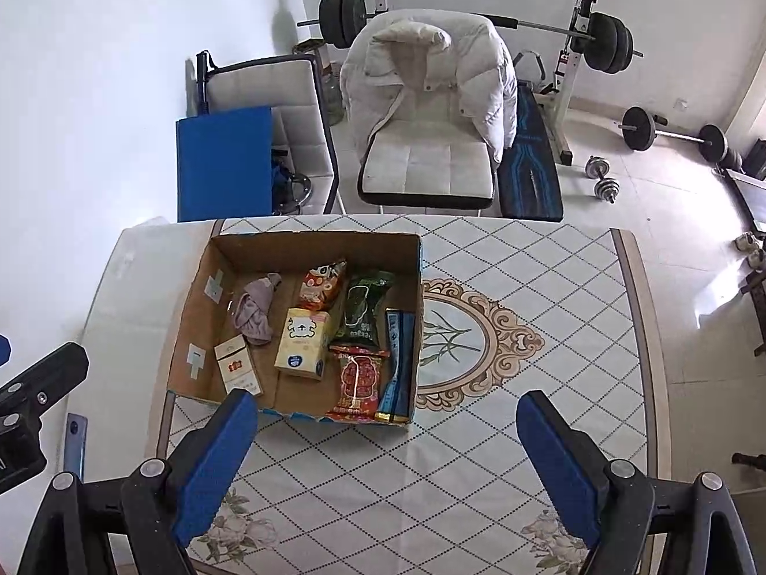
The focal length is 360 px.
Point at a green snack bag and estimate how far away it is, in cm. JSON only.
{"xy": [358, 330], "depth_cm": 49.8}
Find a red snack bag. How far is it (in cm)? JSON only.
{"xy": [361, 366], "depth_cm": 48.4}
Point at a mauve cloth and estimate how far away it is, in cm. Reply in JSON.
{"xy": [251, 306], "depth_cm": 52.2}
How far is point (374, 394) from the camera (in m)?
0.466
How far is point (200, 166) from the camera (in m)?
0.912
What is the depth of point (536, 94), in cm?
176.3
